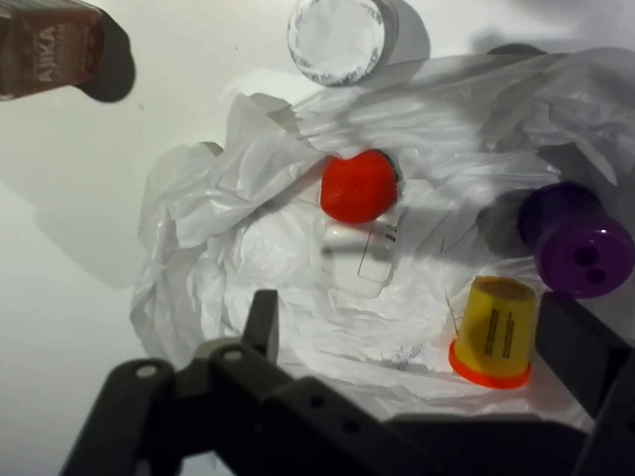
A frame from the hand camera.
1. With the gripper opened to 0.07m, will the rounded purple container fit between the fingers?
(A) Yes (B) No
(A) Yes
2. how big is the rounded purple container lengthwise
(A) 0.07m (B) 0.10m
(A) 0.07m
